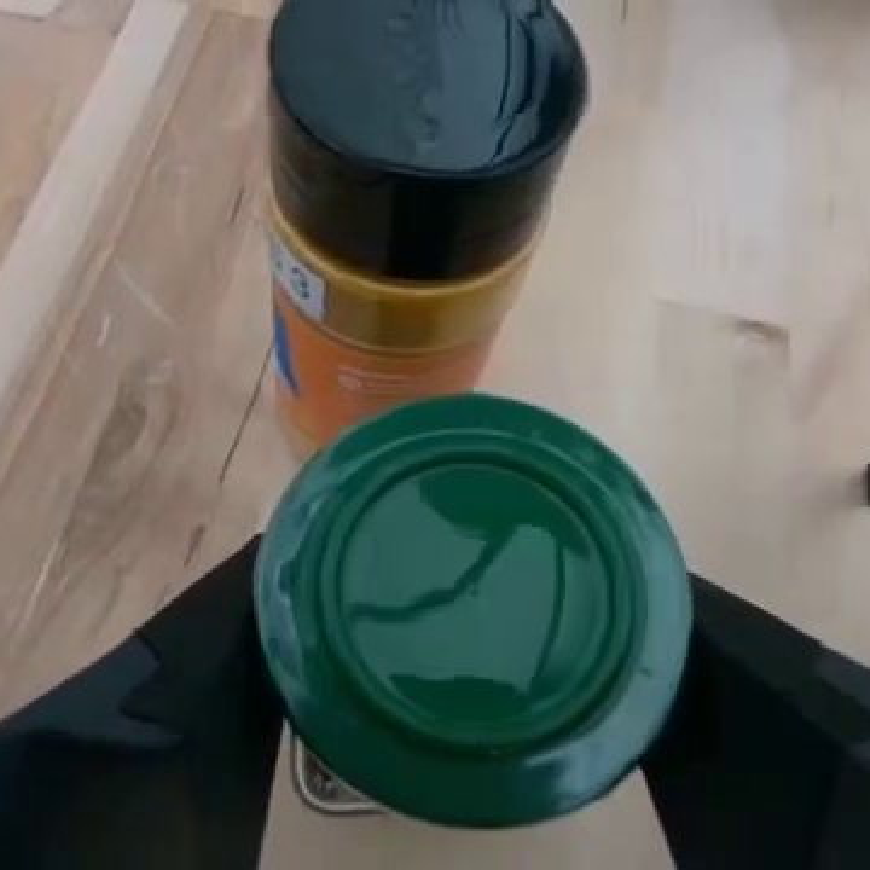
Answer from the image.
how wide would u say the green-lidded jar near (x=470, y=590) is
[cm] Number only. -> 4.3
